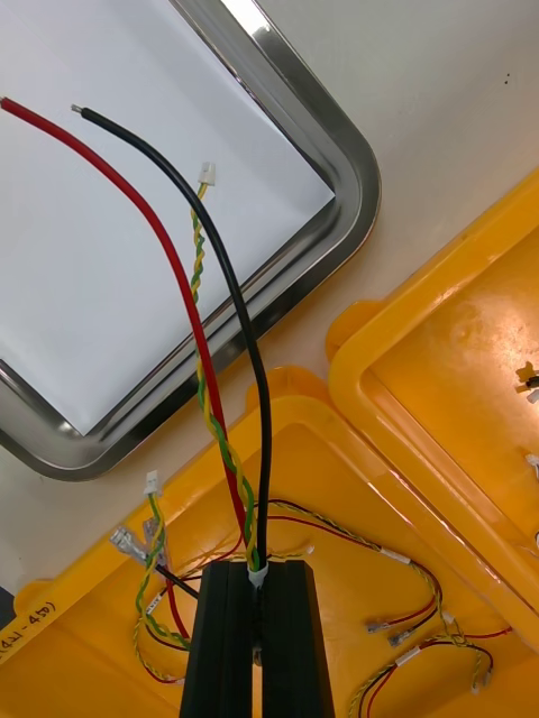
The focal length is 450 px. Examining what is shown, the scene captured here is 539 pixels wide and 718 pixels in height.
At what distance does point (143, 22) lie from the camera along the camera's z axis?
0.215m

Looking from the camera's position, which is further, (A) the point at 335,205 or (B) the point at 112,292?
(B) the point at 112,292

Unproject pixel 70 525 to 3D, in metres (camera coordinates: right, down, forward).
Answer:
(-0.135, 0.119, 0.313)

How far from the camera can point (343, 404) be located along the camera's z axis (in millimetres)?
209

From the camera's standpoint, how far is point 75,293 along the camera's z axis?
257 millimetres

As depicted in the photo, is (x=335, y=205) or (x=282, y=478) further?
(x=282, y=478)

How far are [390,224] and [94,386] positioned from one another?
0.200m

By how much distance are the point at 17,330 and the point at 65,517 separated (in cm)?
13.8

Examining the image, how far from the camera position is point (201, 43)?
0.714 ft

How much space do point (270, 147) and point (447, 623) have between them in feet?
1.163

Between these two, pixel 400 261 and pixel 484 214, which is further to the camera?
pixel 400 261

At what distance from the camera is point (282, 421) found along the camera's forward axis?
21.2 cm

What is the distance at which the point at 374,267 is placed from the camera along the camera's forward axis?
254 mm

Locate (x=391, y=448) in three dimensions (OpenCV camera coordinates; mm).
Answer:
(64, 44, 217)

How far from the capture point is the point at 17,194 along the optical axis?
0.789ft

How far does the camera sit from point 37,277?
25.5cm

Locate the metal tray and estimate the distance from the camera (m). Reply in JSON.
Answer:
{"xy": [325, 136], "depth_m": 0.206}

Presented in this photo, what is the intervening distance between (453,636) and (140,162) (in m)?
0.392
